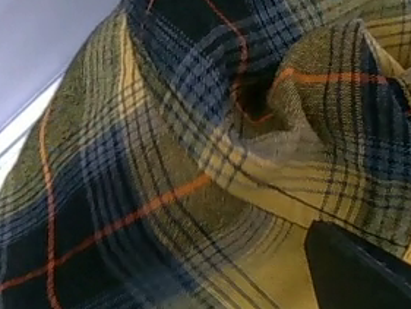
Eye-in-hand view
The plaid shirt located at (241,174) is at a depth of 13.4 cm.
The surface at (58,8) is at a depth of 26.5 cm.
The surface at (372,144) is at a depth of 14.0 cm.
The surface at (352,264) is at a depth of 12.3 cm.
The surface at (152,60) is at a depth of 14.2 cm.
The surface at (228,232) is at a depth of 14.1 cm.
